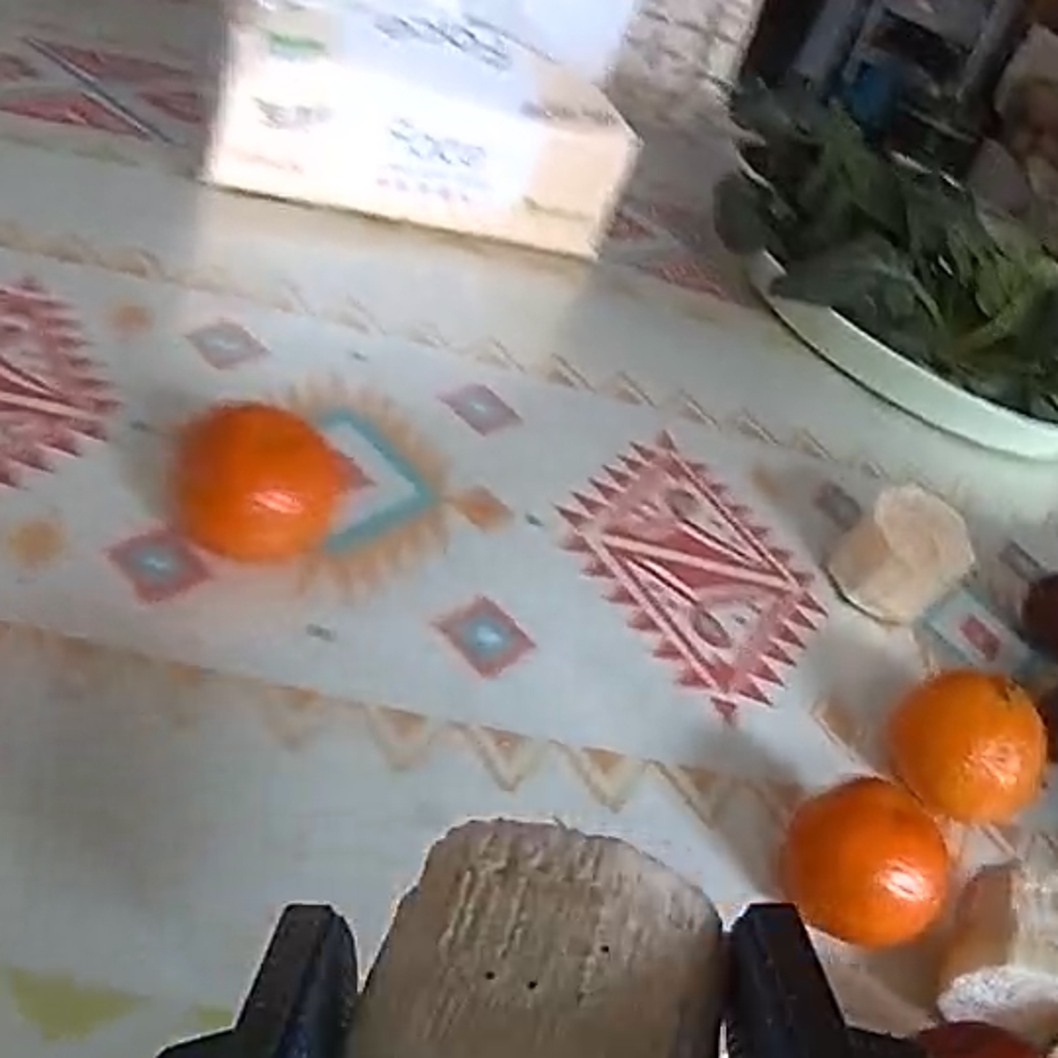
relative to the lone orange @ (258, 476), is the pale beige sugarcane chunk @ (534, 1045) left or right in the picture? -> right
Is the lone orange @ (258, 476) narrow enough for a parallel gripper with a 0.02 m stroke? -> no
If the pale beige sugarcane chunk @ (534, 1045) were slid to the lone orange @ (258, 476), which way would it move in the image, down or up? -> up
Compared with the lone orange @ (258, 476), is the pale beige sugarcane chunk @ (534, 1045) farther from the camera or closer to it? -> closer
